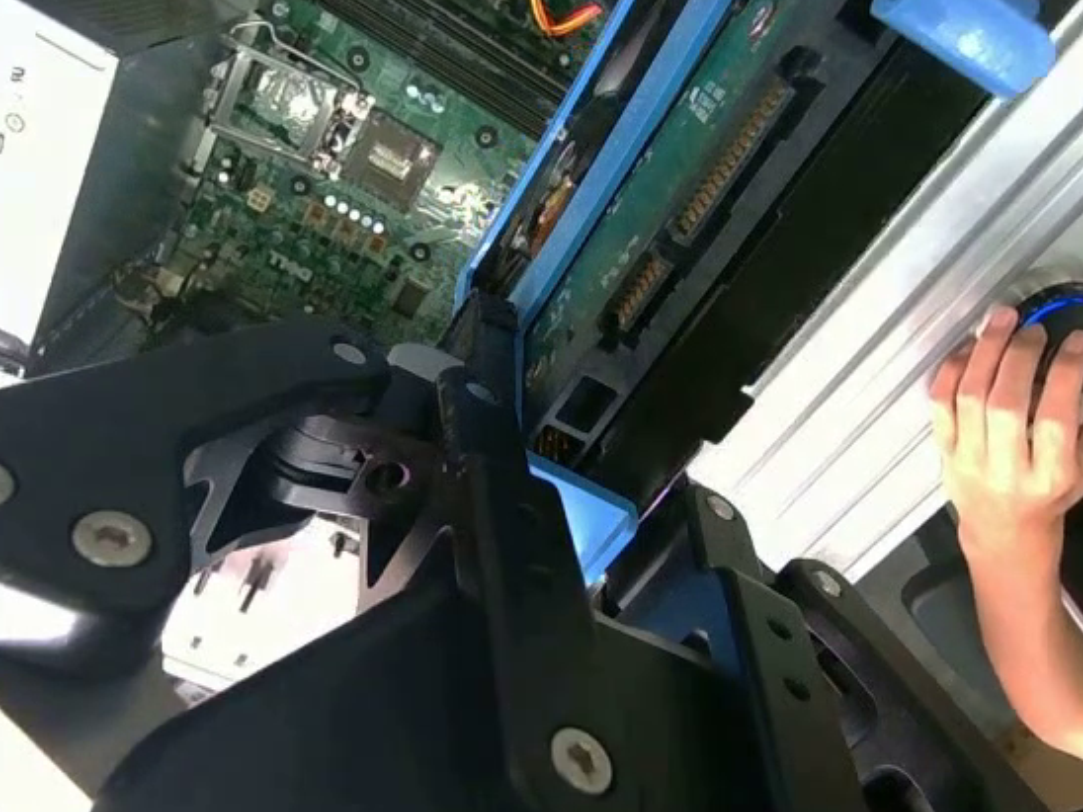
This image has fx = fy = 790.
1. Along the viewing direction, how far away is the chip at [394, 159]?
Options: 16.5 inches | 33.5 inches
16.5 inches
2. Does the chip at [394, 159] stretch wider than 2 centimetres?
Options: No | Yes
Yes
